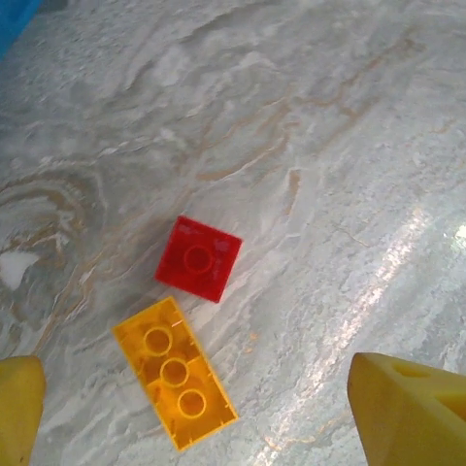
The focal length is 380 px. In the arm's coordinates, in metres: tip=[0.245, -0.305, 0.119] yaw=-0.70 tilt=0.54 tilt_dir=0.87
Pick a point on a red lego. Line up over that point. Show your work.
Red lego: at (196, 264)
Going straight down, the gripper lands at: (194, 327)
Offset right in the image: about 0.001 m
Offset up in the image: about 0.028 m
Image right, in the arm's axes = (cos(yaw), sin(yaw)) = (cos(-0.70), sin(-0.70)) = (0.765, -0.644)
Image up, in the arm's axes = (-sin(yaw), cos(yaw)) = (0.644, 0.765)
Move = offset right * image right + offset up * image up = 0.001 * (0.765, -0.644) + 0.028 * (0.644, 0.765) = (0.019, 0.021) m
Target = tip + move = (0.245, -0.305) + (0.019, 0.021) = (0.264, -0.284) m
Distance to move = sqrt(0.019^2 + 0.021^2) = 0.028 m
Already lined up (within 0.02 m)? 0.028 >= 0.02, so no
